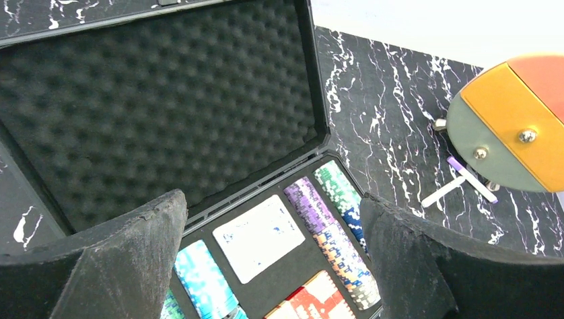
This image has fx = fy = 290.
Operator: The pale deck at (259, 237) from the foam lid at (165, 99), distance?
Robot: About 181 mm
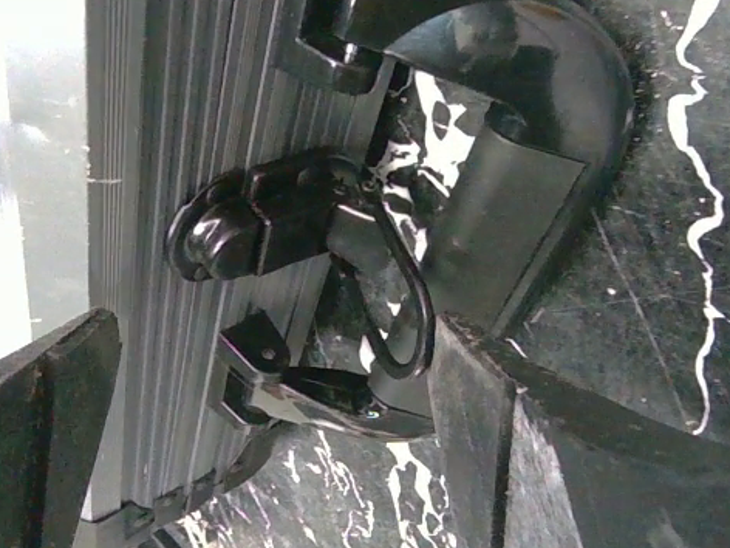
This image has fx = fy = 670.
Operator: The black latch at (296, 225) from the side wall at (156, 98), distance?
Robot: About 49 mm
